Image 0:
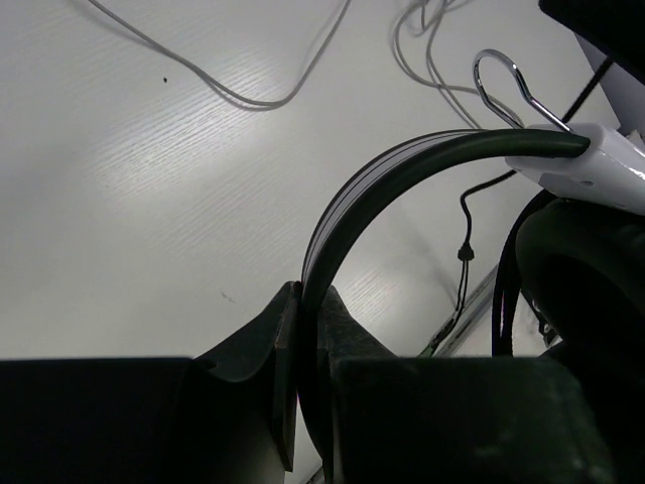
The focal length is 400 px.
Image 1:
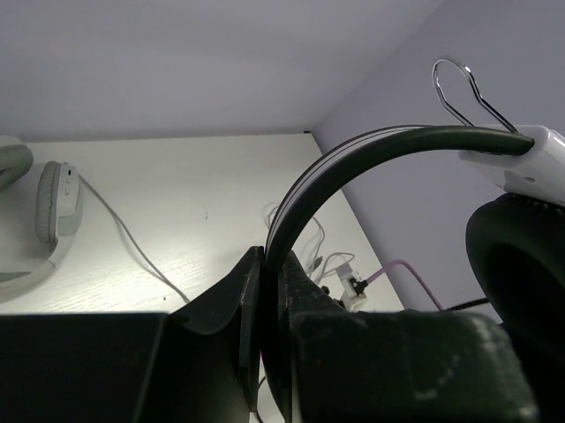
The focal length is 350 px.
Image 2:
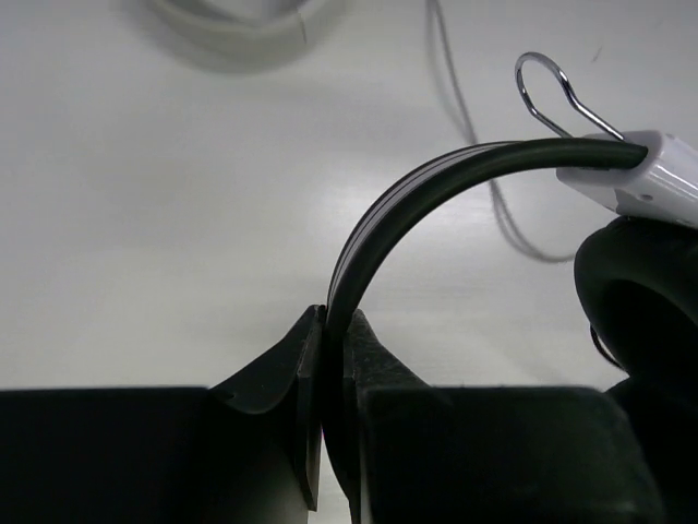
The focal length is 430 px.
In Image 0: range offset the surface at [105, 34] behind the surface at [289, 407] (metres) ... 0.250
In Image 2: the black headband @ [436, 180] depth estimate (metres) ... 0.111
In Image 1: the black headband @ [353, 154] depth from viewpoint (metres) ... 0.111
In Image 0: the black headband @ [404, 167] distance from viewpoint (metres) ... 0.109
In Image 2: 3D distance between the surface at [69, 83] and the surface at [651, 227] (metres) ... 0.386
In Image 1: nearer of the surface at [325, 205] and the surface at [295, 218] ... surface at [295, 218]
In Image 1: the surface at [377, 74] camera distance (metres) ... 0.878
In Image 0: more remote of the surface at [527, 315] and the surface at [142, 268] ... surface at [527, 315]
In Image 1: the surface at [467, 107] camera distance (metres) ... 0.750
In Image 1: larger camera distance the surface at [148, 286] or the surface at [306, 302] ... surface at [148, 286]
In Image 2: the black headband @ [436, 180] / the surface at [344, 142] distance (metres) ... 0.260
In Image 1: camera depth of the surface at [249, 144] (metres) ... 0.865
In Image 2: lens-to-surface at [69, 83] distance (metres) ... 0.323
